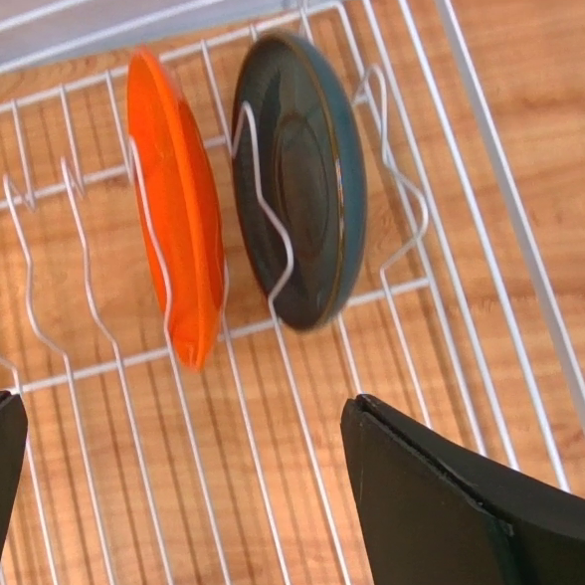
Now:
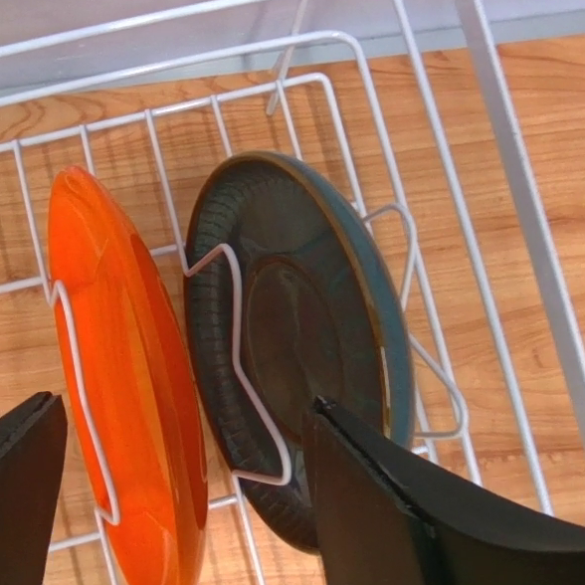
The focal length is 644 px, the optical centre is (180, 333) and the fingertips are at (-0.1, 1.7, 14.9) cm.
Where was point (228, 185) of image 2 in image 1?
[254, 73]
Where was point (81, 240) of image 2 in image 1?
[148, 118]
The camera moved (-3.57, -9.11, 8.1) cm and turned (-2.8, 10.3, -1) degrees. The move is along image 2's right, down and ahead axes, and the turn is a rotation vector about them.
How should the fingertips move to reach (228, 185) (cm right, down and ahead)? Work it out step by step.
In image 1: (254, 73)
Lens distortion: small
Corrected for the turn = (254, 73) rotated by (2.8, -10.3, 1) degrees = (143, 37)
Shift in y = 37 - 185 = -148 px
Pixels from centre = 37 - 333 = -296 px
Depth = (focal length * move down - pixels from centre * move ahead) / shift = (644 * (-9.11) - (-296) * 8.1) / (-148) = (-5866.84 - (-2397.6)) / (-148) = -3469.24 / (-148) = 23.4 cm
Right of the camera = (x - centre x) * depth / focal length = (228 - 180) * 23.4 / 644 = 1.7 cm
Down from the camera = (y - centre y) * depth / focal length = (185 - 333) * 23.4 / 644 = -5.4 cm
From the fingertips = (right, down, depth) - fingertips = (1.7, -5.4, 23.4) - (-0.1, 1.7, 14.9) = (1.8, -7.1, 8.5) cm
Between the fingers? no
